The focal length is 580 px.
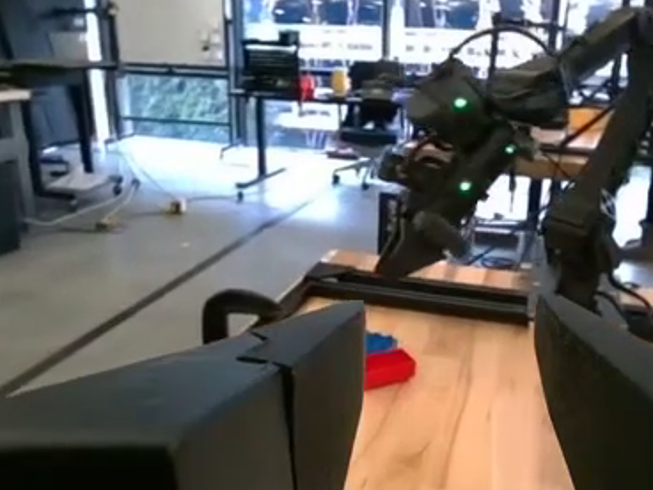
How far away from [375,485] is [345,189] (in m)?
4.199

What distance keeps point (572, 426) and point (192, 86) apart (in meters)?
5.259

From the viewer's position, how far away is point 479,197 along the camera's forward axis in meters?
0.587

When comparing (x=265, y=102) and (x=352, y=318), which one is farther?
(x=265, y=102)

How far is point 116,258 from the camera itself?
131.41 inches

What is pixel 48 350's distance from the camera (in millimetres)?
2404

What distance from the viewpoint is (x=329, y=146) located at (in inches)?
190.97

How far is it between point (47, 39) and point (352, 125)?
2387mm

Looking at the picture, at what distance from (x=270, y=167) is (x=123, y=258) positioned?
1.976m

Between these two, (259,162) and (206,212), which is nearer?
(206,212)

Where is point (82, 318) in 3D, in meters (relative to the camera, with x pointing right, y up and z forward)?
(-1.045, -0.316, 2.646)

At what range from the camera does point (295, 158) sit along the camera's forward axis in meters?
5.016

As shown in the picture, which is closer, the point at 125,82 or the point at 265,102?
the point at 265,102

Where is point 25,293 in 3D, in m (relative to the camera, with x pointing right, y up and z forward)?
(-1.402, -0.226, 2.901)

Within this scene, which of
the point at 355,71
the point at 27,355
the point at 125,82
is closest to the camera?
the point at 27,355

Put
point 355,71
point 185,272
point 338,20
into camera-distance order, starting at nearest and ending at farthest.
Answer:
point 185,272 < point 355,71 < point 338,20

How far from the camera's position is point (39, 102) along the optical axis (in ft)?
14.256

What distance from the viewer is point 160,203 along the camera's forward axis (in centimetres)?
420.8

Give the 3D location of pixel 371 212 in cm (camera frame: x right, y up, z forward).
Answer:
(33.2, 23.5, 407.5)

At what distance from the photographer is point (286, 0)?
14.617 ft

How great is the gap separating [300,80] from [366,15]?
72.9 centimetres

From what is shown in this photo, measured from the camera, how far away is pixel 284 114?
478.2cm

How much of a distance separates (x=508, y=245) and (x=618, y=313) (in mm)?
2218
